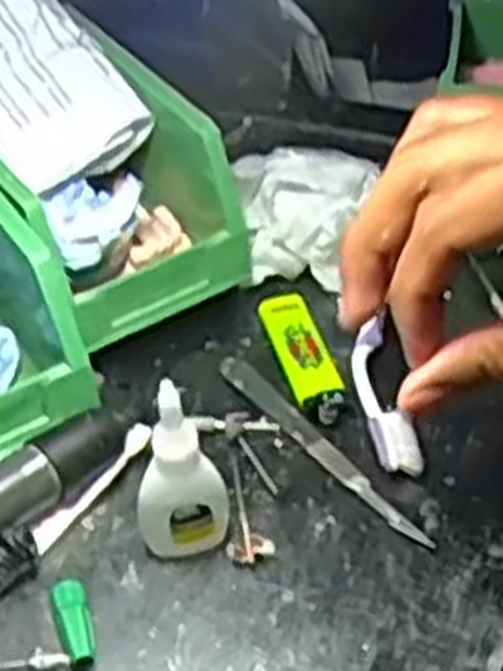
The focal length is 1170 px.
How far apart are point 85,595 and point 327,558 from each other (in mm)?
97

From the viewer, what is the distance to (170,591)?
452mm

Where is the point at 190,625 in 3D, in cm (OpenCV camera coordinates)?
(-2.3, 11.1, 43.9)

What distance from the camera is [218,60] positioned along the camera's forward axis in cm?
83.8

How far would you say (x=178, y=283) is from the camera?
0.552 m

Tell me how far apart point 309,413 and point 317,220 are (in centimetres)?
9.5

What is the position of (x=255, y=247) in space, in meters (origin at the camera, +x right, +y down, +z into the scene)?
(0.002, -0.041, 0.571)

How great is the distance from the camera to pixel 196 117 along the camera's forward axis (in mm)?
542

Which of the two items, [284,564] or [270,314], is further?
[270,314]

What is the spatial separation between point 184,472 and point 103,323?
0.384 ft

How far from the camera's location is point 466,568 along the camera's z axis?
0.453 metres

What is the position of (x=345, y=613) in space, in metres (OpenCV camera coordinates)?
(0.036, 0.106, 0.440)

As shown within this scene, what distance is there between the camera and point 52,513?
0.477 meters

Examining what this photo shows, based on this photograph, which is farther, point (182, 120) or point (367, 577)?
point (182, 120)

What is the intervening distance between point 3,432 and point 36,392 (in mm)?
22

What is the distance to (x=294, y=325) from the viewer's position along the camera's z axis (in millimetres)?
545

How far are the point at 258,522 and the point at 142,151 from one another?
212 mm

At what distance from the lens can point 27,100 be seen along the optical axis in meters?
0.568

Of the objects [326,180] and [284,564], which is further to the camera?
[326,180]

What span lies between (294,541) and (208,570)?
0.037 meters

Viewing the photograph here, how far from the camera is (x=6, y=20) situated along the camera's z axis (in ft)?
1.876
